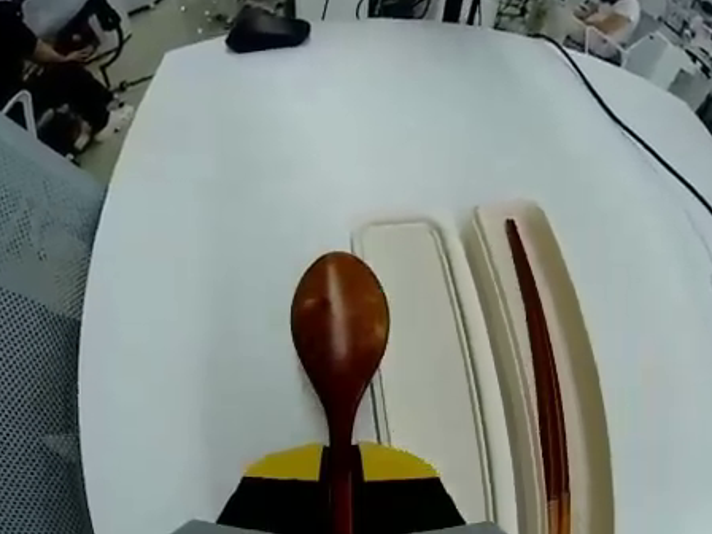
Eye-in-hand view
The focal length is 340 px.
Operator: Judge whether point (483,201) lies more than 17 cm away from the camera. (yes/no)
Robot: Yes
